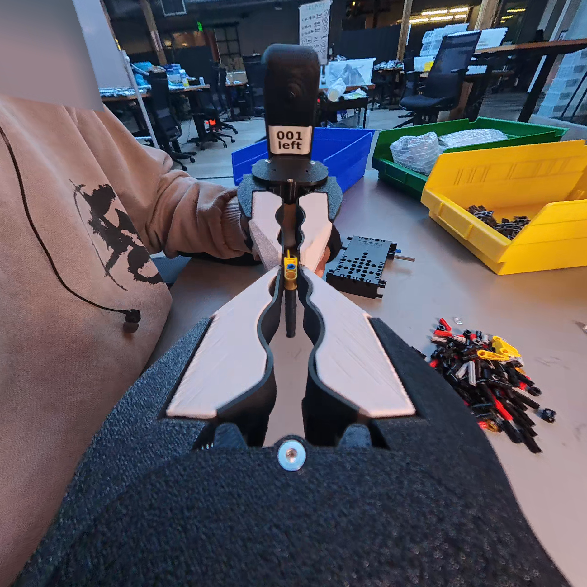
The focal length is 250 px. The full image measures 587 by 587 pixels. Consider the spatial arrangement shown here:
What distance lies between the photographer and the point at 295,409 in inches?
8.55

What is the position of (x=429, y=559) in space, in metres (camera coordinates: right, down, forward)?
(0.021, 0.042, 0.039)

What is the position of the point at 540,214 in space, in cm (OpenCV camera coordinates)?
(25.8, -8.2, 26.0)

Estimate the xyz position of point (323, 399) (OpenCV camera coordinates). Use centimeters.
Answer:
(0.9, 3.0, 7.1)

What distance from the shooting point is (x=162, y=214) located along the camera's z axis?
371 mm

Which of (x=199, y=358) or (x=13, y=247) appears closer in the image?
(x=199, y=358)

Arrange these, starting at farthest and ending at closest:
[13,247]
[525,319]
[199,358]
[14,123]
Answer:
[525,319] → [14,123] → [13,247] → [199,358]

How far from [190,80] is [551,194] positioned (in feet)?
16.930

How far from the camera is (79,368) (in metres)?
0.191

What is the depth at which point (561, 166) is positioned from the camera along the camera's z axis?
43.0cm

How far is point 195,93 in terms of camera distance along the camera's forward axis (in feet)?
12.724

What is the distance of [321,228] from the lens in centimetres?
18.8

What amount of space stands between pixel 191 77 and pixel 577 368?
5.445 m

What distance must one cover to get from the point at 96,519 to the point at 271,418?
0.590 ft

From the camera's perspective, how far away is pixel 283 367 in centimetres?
24.8

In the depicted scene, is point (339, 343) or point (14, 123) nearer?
point (339, 343)

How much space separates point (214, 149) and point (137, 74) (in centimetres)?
129.1

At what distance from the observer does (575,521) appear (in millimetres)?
153

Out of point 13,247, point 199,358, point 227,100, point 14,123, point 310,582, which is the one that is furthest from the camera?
point 227,100

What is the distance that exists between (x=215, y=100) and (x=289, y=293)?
527.6 centimetres

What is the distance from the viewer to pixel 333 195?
21.9 centimetres

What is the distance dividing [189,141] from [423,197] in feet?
16.901

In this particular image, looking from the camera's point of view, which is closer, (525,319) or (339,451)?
(339,451)
